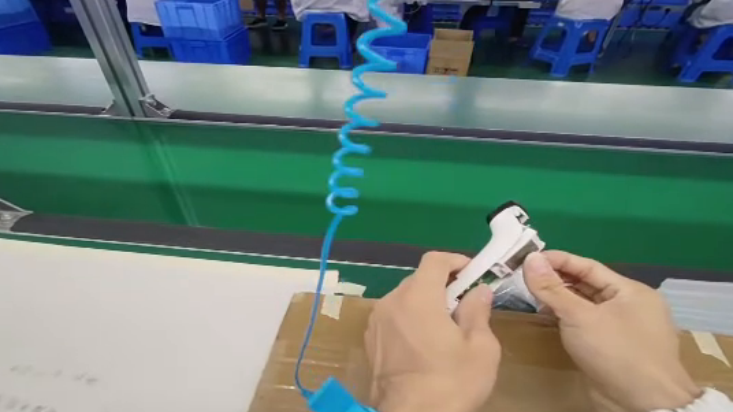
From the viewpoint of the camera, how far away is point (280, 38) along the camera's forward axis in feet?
16.441

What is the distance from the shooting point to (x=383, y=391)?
227 mm

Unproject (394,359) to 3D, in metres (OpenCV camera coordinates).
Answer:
(0.014, 0.109, 0.233)

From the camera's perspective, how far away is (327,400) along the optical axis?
207 mm

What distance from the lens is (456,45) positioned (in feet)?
9.050

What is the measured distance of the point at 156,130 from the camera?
2.517ft

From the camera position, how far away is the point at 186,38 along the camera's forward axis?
3166 mm

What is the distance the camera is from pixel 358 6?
3.113 m

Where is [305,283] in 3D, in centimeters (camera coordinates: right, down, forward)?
(-5.5, 9.1, 38.2)

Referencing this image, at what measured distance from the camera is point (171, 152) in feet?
2.678

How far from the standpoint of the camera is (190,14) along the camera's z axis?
9.813ft

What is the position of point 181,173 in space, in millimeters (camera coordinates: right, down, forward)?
(-382, -87, 860)
